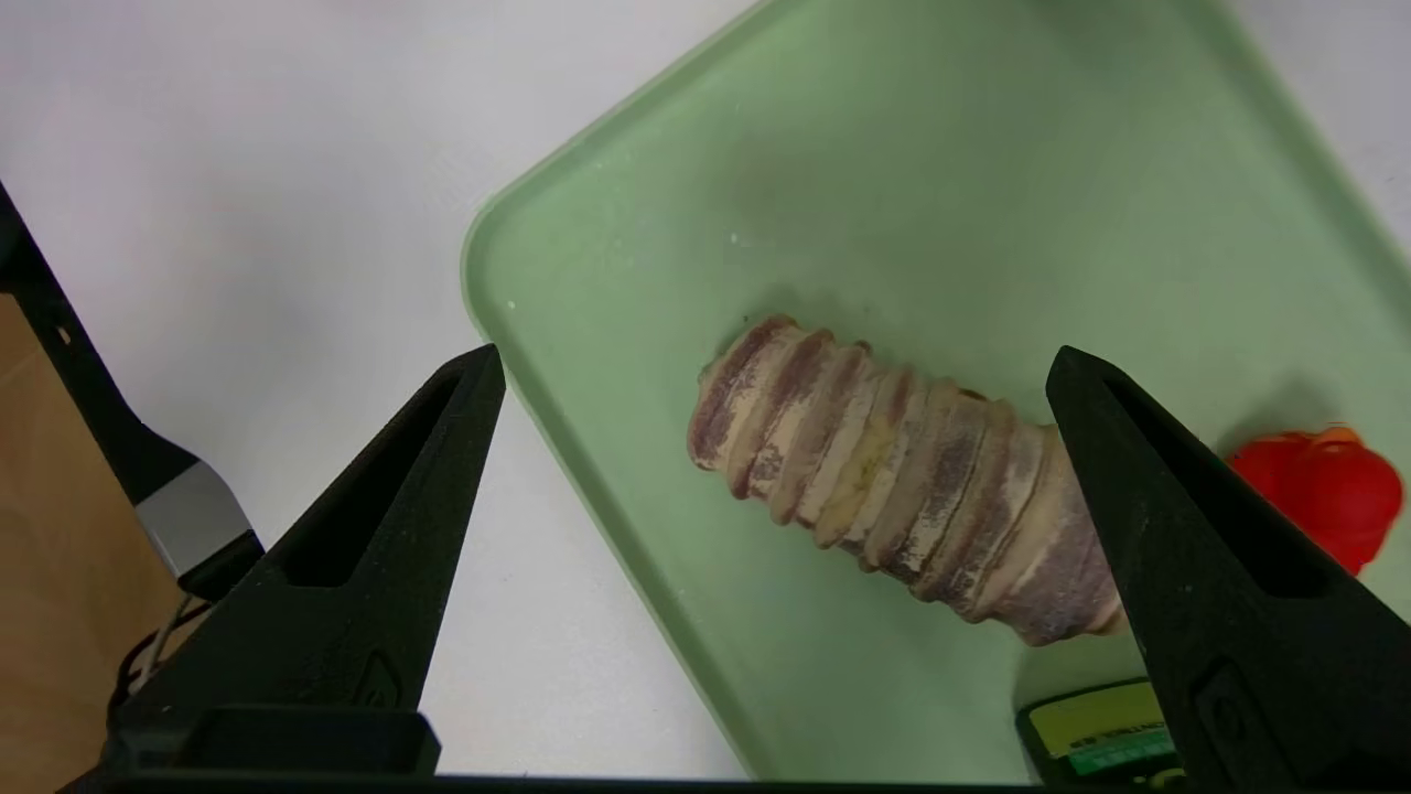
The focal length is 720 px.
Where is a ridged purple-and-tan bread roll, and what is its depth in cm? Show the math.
Position in the image: (884, 459)
Edge pixels: (880, 571), (962, 388)
Size in pixels = sqrt((962 - 880)^2 + (571 - 388)^2) = 201 px
Physical size ≈ 6.3 cm
Depth = focal length * physical size / size in pixels = 720 * 6.3 / 201 = 22.6 cm
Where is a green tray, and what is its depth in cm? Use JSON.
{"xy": [992, 180], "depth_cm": 24.7}
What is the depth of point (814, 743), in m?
0.264
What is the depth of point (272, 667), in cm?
6.4
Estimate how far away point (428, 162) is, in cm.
28.6
